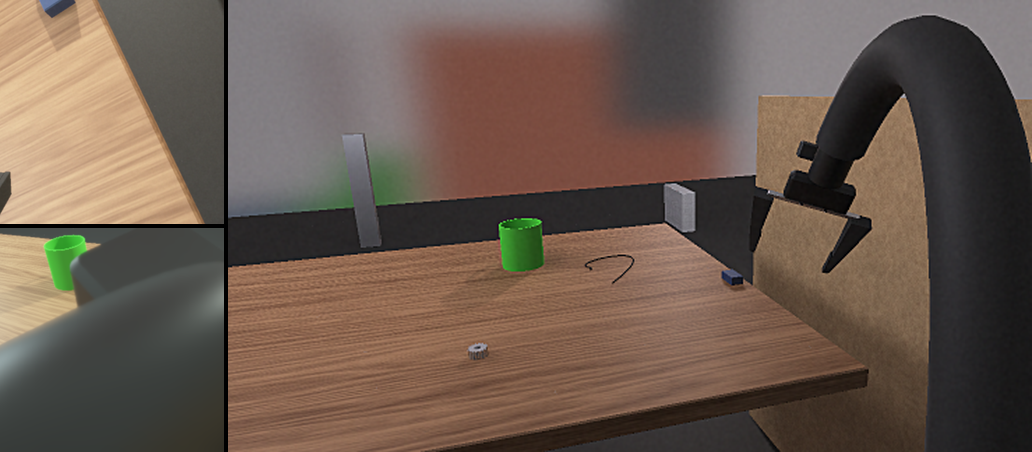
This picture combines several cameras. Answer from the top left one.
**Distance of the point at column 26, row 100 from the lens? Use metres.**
Maybe 0.278 m.

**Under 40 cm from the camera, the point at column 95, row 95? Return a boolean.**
True

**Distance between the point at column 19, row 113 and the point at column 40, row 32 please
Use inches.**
Close to 2.9 in.

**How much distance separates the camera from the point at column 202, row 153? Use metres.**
0.878 m from the camera.

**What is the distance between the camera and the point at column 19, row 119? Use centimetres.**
Somewhere near 27.7 cm.

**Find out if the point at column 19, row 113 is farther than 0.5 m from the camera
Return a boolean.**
False

